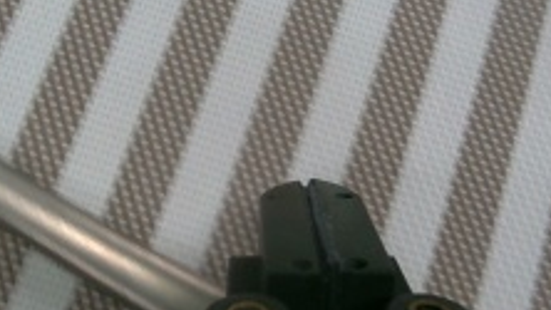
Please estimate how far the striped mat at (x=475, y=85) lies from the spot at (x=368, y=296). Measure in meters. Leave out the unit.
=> 0.068
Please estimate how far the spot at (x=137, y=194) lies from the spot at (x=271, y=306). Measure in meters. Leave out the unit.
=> 0.049
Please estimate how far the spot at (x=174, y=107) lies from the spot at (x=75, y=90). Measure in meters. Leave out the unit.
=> 0.021
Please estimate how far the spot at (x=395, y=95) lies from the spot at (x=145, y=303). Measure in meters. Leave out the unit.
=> 0.069
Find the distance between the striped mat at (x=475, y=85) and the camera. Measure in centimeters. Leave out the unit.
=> 12.4
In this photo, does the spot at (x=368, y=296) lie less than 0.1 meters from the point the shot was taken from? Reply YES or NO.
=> YES
